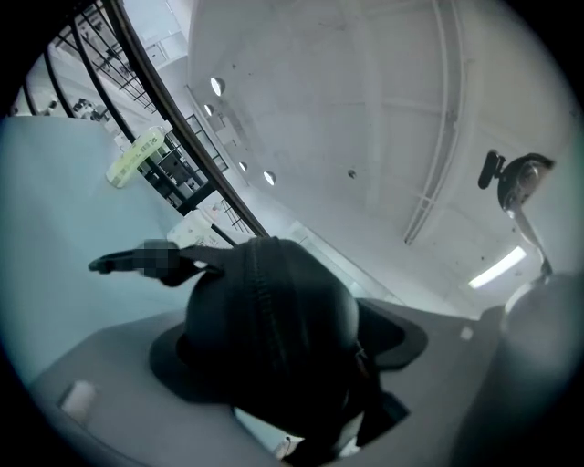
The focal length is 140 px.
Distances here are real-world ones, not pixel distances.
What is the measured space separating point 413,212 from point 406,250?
38.86 inches

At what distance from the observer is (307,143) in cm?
361.9

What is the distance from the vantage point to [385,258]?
10.147ft

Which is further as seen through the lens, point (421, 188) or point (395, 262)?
point (395, 262)

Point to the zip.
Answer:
(265, 310)

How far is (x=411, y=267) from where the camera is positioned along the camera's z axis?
107.12 inches

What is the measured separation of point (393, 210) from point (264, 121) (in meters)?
5.023

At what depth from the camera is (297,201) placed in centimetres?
506.9

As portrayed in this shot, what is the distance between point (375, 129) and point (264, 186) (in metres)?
5.160

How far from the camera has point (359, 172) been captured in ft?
10.130

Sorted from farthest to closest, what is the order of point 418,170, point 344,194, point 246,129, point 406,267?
point 246,129 > point 344,194 > point 406,267 > point 418,170

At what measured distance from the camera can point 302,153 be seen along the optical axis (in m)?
4.112

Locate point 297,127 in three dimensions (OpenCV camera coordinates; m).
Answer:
(0.022, -3.077, 3.393)

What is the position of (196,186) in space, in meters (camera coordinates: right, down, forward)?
(-5.566, -2.637, 6.496)

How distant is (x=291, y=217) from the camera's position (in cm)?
515.0

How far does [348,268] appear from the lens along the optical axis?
502.5cm

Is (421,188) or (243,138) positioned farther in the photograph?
(243,138)

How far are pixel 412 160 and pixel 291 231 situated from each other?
410.0cm
